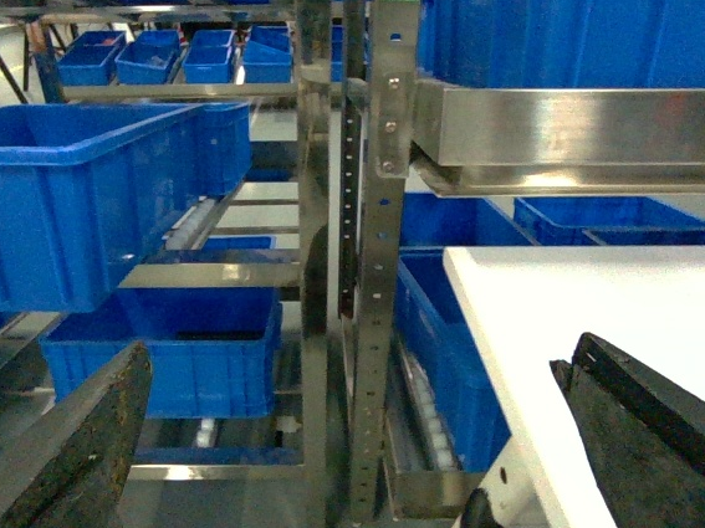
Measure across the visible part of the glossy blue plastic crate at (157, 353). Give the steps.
Physical size ≈ 41.1 cm
Edges: (44, 353), (272, 353)
Size in pixels = 272 - 44 = 228 px
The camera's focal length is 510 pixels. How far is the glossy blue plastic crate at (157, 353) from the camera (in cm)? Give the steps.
Distance = focal length · physical size / size in pixels = 510 · 41.1 / 228 = 91.9 cm
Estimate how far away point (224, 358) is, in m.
0.899
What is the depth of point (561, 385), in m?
0.102
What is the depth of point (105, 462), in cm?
8.1
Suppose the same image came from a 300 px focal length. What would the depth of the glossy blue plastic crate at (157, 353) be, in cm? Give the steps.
Distance = focal length · physical size / size in pixels = 300 · 41.1 / 228 = 54.1 cm
